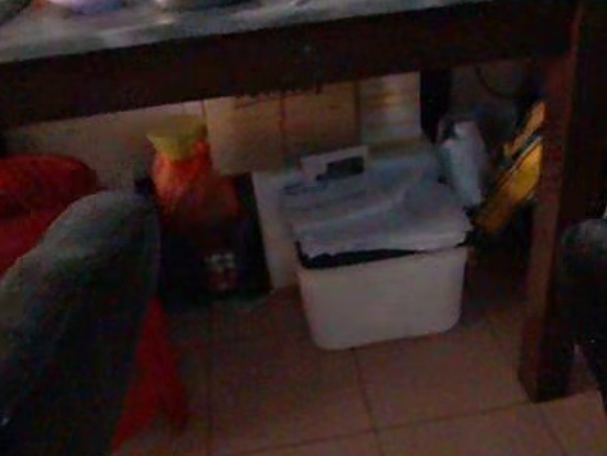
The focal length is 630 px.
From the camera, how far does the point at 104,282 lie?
0.079m

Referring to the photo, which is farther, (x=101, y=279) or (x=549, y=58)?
(x=549, y=58)

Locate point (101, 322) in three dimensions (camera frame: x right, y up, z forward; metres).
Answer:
(-0.025, -0.011, 0.077)

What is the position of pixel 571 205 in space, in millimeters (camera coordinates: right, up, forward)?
(377, 31, 866)

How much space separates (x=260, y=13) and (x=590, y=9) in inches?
15.02

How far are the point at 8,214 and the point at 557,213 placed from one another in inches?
31.10

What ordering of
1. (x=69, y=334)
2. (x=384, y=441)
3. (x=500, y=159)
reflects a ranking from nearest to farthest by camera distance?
(x=69, y=334) < (x=384, y=441) < (x=500, y=159)

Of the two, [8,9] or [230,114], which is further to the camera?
[230,114]

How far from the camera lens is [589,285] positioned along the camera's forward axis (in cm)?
9.5

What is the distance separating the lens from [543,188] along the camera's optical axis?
87.7 centimetres

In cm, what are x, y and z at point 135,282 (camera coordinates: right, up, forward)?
(-2.4, -0.8, 8.9)

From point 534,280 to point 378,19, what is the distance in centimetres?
51.7

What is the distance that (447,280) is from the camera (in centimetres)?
119.0

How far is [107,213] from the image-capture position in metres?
0.089

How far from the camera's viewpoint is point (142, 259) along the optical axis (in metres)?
0.093

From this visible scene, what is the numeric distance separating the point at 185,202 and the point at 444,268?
55.0cm

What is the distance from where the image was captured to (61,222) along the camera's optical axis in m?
0.089

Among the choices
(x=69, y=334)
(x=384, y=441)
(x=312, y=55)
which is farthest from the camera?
(x=384, y=441)

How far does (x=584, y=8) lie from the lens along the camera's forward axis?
2.276 ft

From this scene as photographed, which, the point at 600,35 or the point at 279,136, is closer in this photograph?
the point at 600,35

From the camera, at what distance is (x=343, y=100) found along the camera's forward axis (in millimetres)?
1213

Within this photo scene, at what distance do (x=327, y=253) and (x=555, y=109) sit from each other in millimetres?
475

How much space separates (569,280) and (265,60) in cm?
60.7
